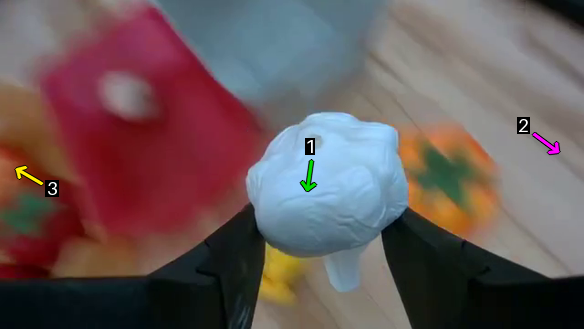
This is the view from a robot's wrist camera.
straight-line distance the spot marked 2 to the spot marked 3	0.438m.
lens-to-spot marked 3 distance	0.248m.
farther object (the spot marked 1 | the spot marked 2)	The spot marked 2.
